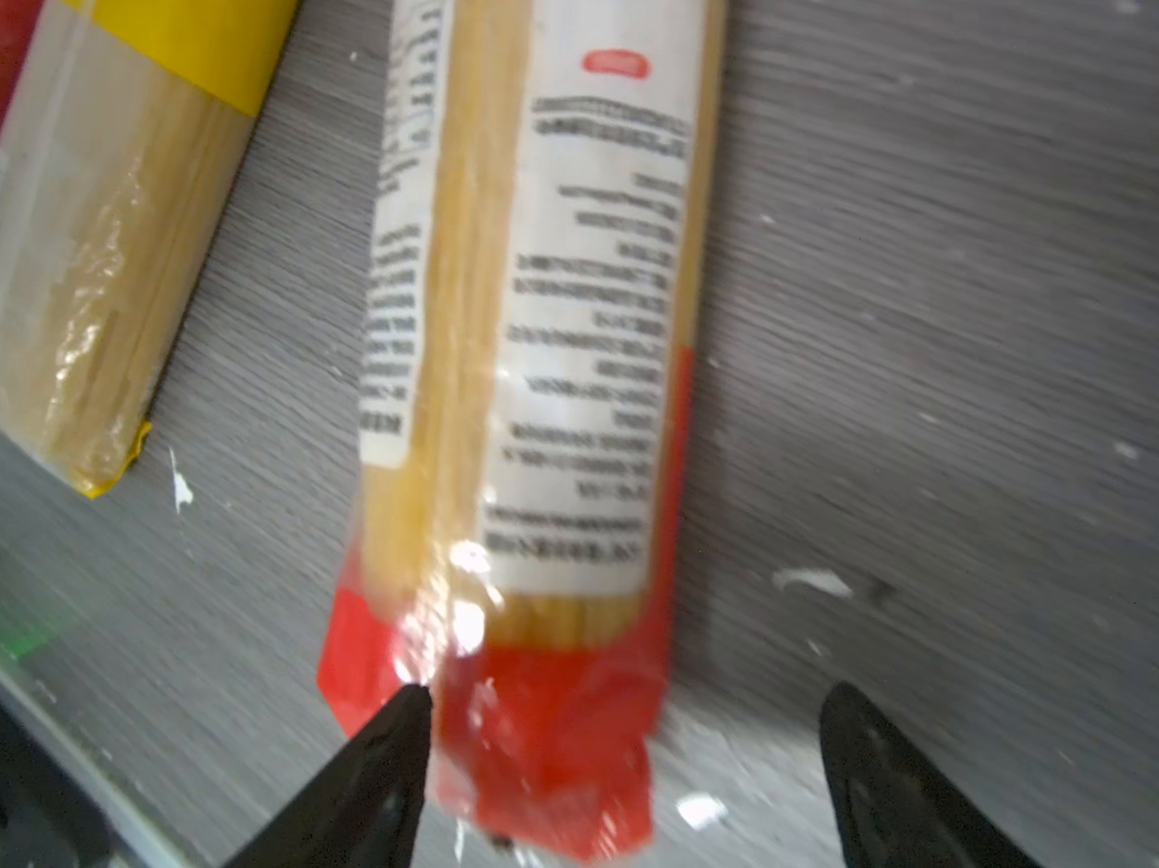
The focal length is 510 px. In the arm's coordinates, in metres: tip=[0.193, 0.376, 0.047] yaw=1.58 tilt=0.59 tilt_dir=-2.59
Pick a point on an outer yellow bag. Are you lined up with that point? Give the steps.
Outer yellow bag: pixel (158, 38)
Spot straight below the gripper: (645, 680)
Error right in the picture ≈ -0.130 m
Error up in the picture ≈ 0.147 m
Picture right, in the arm's axes = (cos(yaw), sin(yaw)) = (cos(1.58), sin(1.58)) = (-0.009, 1.000)
Picture up, in the arm's axes = (-sin(yaw), cos(yaw)) = (-1.000, -0.009)
Move = error right × picture right + error up × picture up = -0.130 × (-0.009, 1.000) + 0.147 × (-1.000, -0.009) = (-0.146, -0.131) m
New position = tip + move = (0.193, 0.376) + (-0.146, -0.131) = (0.047, 0.245) m
Distance to move = √((-0.146)² + (-0.131)²) = 0.196 m
Lined up (within 0.02 m)? 0.196 ≥ 0.02, so no
